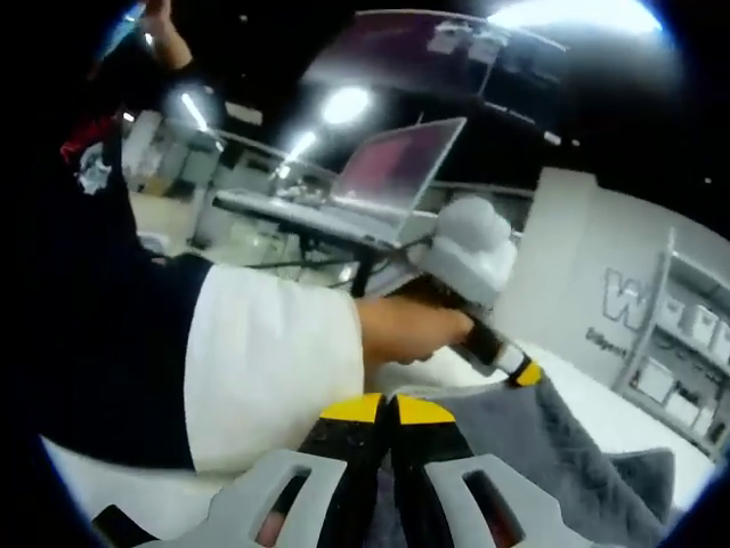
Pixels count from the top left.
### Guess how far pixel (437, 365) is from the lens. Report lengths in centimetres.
Approx. 32.8 centimetres.

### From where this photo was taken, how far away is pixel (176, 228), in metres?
Approx. 2.522 metres.

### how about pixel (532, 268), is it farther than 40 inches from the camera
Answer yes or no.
Yes.

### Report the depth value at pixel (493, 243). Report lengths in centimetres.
Approx. 17.1 centimetres.

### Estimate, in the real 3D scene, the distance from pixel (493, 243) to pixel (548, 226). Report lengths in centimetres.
Approx. 268.8 centimetres.

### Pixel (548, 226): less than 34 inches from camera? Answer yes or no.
No.

